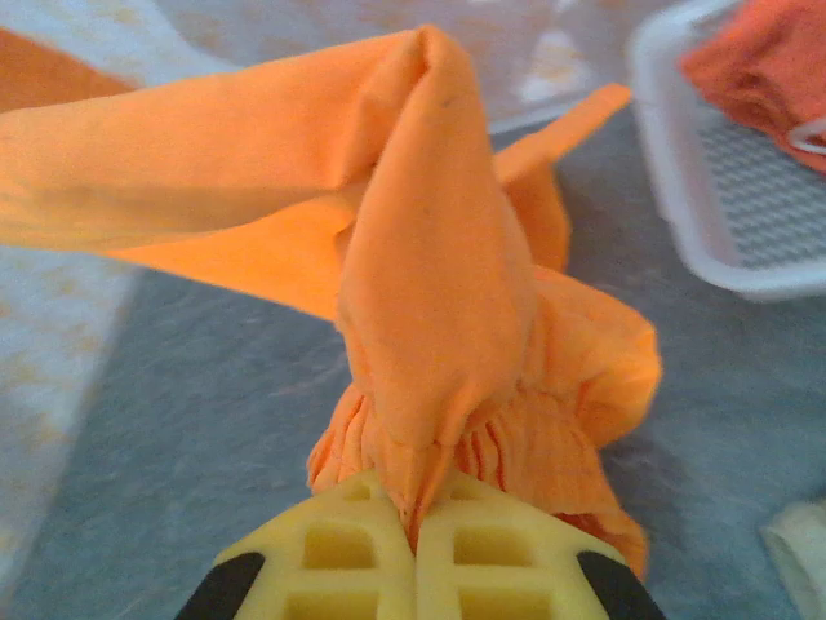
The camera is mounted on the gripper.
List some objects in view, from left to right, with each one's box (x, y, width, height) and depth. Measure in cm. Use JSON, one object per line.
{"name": "clear plastic bag", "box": [0, 0, 674, 130], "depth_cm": 54.6}
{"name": "white plastic basket", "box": [630, 0, 196, 301], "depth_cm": 40.6}

